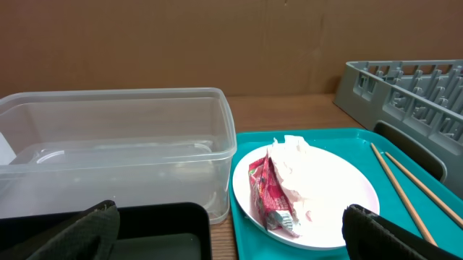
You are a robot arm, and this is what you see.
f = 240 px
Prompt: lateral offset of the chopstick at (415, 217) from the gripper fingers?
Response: Right by 9.0 inches.

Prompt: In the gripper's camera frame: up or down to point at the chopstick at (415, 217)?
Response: Down.

